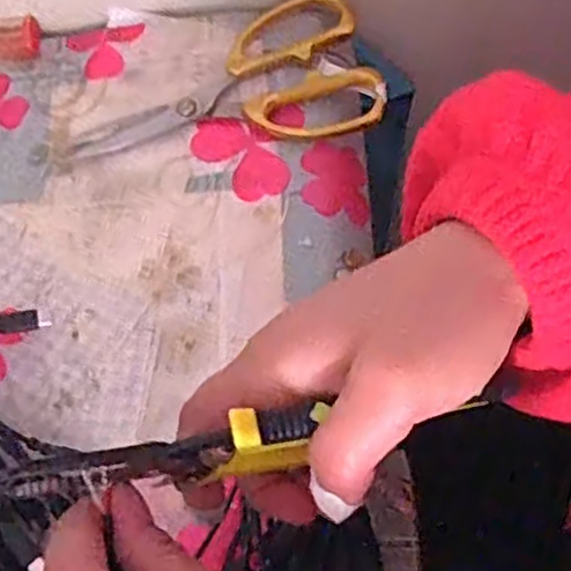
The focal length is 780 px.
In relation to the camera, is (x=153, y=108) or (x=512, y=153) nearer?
(x=512, y=153)

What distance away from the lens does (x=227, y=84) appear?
0.463 m

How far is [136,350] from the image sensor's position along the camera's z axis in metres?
0.410

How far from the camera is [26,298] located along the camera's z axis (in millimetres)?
429

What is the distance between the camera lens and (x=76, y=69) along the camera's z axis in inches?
19.19

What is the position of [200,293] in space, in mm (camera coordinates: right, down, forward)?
(-44, 5, 418)

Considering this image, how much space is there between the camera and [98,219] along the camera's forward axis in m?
0.443

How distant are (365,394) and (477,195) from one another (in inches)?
2.92

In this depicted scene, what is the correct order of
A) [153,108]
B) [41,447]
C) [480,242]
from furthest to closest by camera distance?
1. [153,108]
2. [41,447]
3. [480,242]

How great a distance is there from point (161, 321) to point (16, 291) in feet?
0.266

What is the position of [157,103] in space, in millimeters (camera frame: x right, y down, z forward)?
(-71, -101, 466)

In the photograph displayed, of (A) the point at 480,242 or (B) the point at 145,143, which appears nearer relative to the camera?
(A) the point at 480,242

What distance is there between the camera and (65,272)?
0.432 m

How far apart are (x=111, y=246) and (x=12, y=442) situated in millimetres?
119

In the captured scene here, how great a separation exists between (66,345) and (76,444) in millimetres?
55

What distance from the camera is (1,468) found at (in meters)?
0.367

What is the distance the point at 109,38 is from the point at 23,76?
55 millimetres

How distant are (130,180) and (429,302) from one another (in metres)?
0.257

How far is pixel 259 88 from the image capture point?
0.460m

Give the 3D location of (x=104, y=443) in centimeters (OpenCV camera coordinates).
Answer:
(-9.0, 7.9, 38.9)

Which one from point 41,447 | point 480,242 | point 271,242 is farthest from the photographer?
point 271,242

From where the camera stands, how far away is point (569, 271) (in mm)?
229

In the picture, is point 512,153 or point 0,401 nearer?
point 512,153
